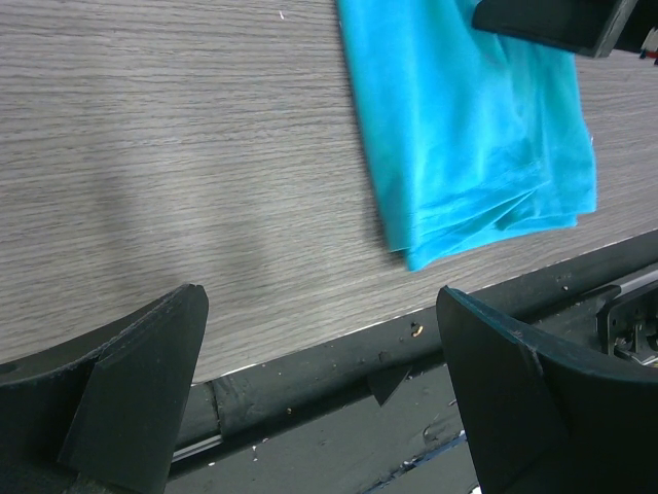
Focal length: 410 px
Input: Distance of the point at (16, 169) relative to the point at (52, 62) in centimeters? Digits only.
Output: 4.5
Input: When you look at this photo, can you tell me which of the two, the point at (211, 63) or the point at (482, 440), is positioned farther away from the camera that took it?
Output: point at (211, 63)
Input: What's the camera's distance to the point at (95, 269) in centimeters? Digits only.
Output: 17.1
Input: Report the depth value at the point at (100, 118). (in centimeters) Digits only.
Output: 16.7
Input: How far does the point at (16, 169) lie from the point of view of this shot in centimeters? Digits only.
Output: 15.5
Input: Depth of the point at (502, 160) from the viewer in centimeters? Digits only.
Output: 26.7
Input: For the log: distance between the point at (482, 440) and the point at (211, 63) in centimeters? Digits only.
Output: 18.7
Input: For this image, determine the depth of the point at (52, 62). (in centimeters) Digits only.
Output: 15.8
